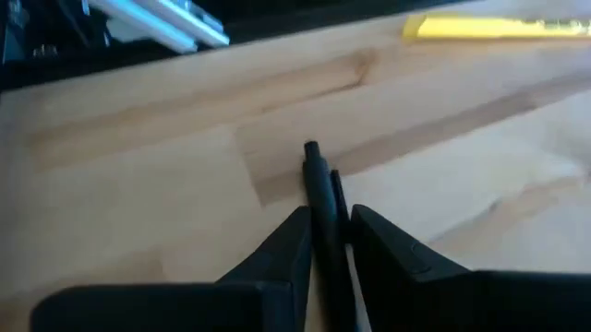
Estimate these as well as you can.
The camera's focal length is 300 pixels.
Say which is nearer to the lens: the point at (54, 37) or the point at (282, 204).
The point at (282, 204)

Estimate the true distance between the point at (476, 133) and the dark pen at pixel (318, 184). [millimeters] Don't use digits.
Sixty-three millimetres

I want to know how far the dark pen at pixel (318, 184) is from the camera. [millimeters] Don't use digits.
Ninety-five millimetres

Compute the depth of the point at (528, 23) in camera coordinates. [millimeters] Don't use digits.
One hundred forty-eight millimetres

